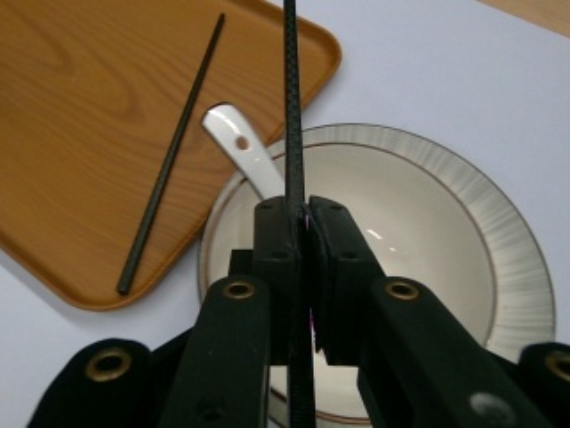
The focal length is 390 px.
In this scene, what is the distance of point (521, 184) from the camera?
26.9 cm

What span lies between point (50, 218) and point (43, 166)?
3.9 centimetres

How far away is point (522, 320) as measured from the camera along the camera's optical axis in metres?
0.198

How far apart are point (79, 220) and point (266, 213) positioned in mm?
181

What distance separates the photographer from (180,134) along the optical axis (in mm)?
260

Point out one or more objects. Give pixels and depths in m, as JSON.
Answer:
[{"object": "tray", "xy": [20, 134], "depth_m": 0.252}, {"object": "bowl", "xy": [455, 232], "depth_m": 0.233}]

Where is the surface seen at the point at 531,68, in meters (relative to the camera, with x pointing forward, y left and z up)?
(0.322, -0.199, 0.117)

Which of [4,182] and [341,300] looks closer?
[341,300]

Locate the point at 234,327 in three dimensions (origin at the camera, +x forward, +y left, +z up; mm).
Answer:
(62, 8, -18)

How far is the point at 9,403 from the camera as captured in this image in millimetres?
185

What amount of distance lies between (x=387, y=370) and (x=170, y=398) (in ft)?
0.123

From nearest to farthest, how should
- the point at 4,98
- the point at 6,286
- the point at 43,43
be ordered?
the point at 6,286, the point at 4,98, the point at 43,43

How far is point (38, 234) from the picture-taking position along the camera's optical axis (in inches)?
8.77

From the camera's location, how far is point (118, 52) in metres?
0.292

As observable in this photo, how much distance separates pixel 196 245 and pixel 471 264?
0.157 m

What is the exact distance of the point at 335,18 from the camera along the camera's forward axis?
331 mm

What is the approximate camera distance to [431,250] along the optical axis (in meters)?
0.230

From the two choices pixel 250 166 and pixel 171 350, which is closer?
pixel 171 350
